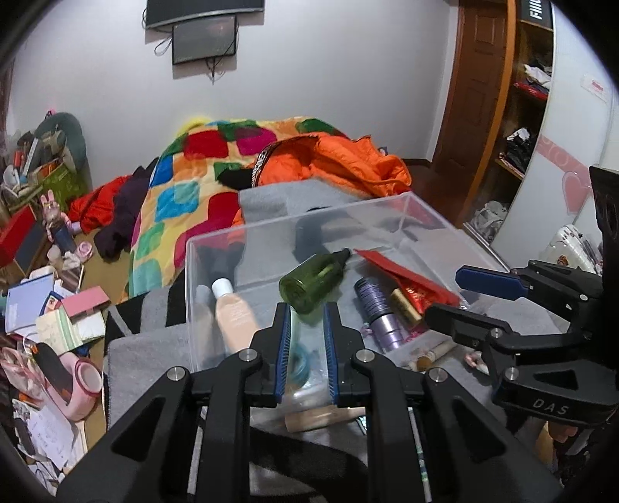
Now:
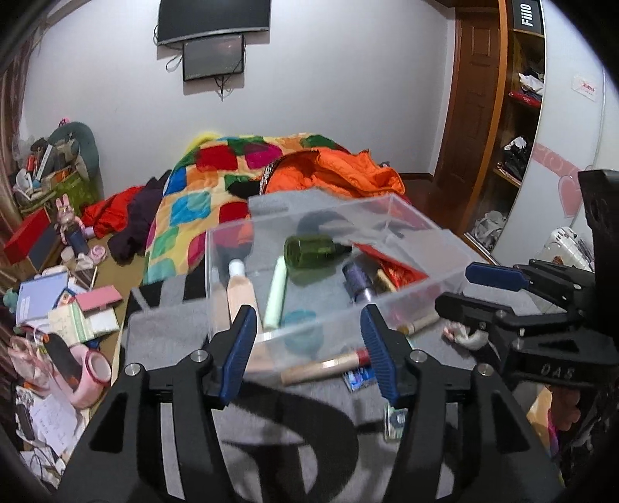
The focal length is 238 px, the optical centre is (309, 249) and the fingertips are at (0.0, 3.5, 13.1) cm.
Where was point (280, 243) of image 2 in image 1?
[277, 250]
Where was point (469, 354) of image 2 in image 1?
[490, 383]
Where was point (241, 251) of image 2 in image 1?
[231, 255]
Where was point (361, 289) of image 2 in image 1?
[379, 314]
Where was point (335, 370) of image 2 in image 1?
[347, 416]
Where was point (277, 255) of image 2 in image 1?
[273, 265]
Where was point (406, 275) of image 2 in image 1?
[429, 297]
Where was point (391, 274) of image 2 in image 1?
[410, 293]
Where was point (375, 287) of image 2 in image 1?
[394, 311]
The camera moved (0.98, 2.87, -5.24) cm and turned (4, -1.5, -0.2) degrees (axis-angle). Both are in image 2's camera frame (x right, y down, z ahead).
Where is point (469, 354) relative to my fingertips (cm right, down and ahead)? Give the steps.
Same point in image 1: (490, 383)
Lens distortion: too large to triangulate
Estimated depth ≈ 19.7 cm
Right of the camera ≈ 17.3 cm
Down from the camera ≈ 11.4 cm
From the fingertips = (right, down, depth) − fingertips = (17.3, 11.4, 19.7) − (0.0, 3.5, 13.1) = (17.3, 7.9, 6.6) cm
Between the fingers? no
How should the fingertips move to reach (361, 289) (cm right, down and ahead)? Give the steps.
Same point in image 1: (379, 314)
Lens distortion: small
With the camera's turn undone = (379, 314) rotated by (-4, 1.5, 0.2) degrees = (387, 333)
Shift in y = 333 − 289 = 44 px
Pixels from centre = 333 − 249 = 84 px
Depth = (focal length × move down − pixels from centre × move ahead) / shift = (238 × 2.87 − 84 × (-5.24)) / 44 = (683.06 − (-440.16)) / 44 = 1123.22 / 44 = 25.5 cm
Right of the camera = (x − centre x) × depth / focal length = (361 − 309) × 25.5 / 238 = 5.6 cm
Down from the camera = (y − centre y) × depth / focal length = (289 − 249) × 25.5 / 238 = 4.3 cm
From the fingertips = (right, down, depth) − fingertips = (5.6, 4.3, 25.5) − (0.0, 3.5, 13.1) = (5.6, 0.8, 12.4) cm
Between the fingers? no
